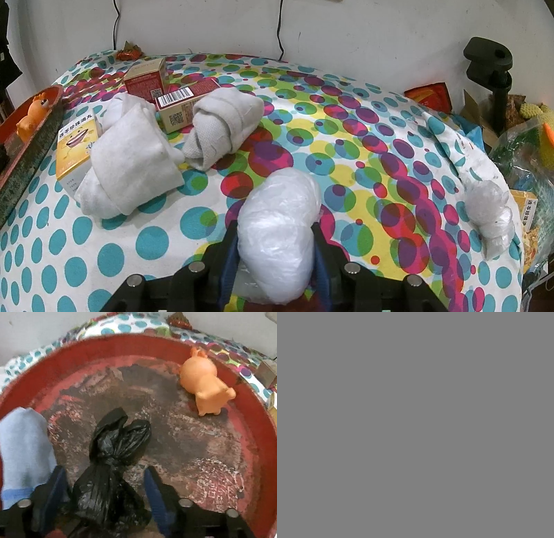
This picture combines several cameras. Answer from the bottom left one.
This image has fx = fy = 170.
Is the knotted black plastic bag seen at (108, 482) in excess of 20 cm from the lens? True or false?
False
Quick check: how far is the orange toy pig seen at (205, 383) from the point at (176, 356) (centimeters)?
9.4 cm
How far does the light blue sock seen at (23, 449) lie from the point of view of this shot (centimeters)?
10.7 cm
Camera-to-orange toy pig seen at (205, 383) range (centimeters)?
17.7 cm
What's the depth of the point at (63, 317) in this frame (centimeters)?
36.8 cm
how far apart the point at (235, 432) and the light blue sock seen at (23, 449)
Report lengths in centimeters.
23.1 cm
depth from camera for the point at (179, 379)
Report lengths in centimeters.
23.5 cm
